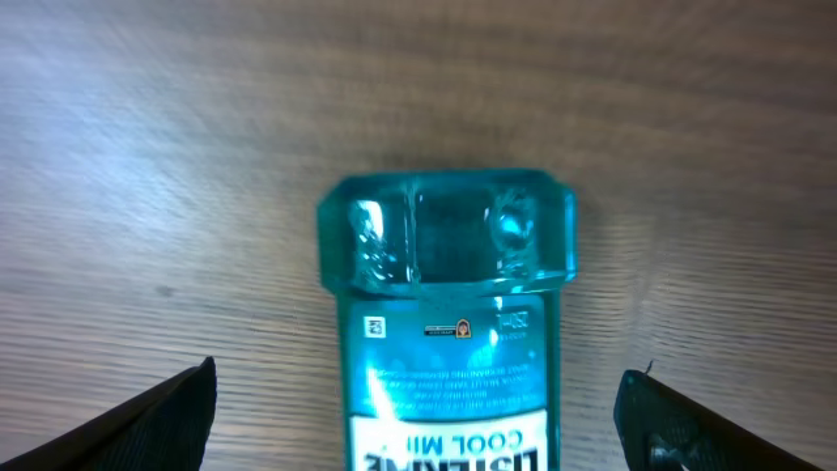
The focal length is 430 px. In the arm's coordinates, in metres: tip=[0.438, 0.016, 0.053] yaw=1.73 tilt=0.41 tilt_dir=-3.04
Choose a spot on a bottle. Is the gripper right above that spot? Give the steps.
Bottle: pixel (449, 242)
Going straight down, the gripper lands at: (412, 355)
Error right in the picture: about 0.010 m
Error up in the picture: about 0.032 m
Picture right, in the arm's axes = (cos(yaw), sin(yaw)) = (cos(1.73), sin(1.73)) = (-0.159, 0.987)
Picture up, in the arm's axes = (-sin(yaw), cos(yaw)) = (-0.987, -0.159)
Move = error right * picture right + error up * picture up = 0.010 * (-0.159, 0.987) + 0.032 * (-0.987, -0.159) = (-0.033, 0.005) m
Target = tip + move = (0.438, 0.016) + (-0.033, 0.005) = (0.405, 0.021) m
Distance to move = sqrt((-0.033)^2 + 0.005^2) = 0.033 m
Lined up (within 0.02 m)? 0.033 >= 0.02, so no
